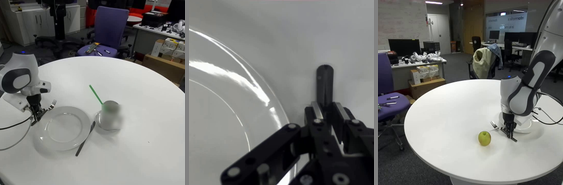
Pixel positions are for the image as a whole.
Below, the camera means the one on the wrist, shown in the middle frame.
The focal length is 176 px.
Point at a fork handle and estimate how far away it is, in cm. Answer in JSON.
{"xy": [325, 83], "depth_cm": 16.1}
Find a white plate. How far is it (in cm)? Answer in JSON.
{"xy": [194, 123], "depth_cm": 18.1}
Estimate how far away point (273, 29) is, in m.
0.159
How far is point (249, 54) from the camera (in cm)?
16.2
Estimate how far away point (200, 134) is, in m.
0.183
